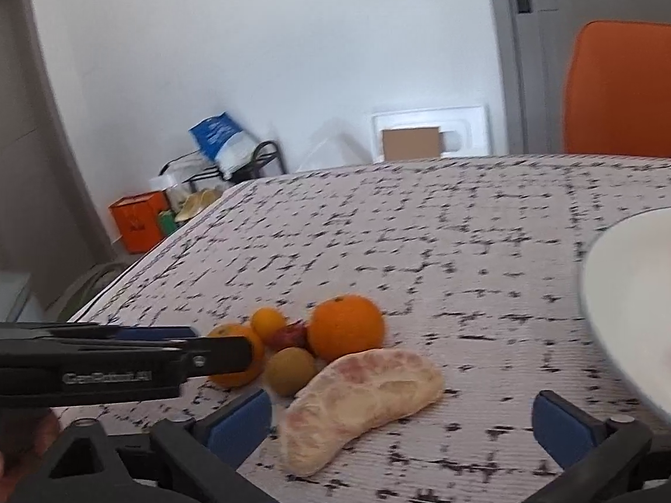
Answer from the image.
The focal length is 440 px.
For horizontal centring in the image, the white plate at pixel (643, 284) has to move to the left.
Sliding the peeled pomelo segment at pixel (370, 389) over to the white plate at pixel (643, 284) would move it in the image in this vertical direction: up.
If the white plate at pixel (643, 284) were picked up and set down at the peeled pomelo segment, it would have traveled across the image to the left.
